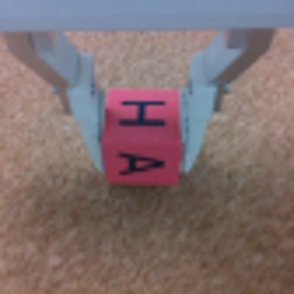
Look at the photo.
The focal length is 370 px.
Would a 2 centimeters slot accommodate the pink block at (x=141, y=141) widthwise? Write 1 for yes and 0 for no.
0
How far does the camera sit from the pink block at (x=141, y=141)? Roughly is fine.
approximately 16 centimeters
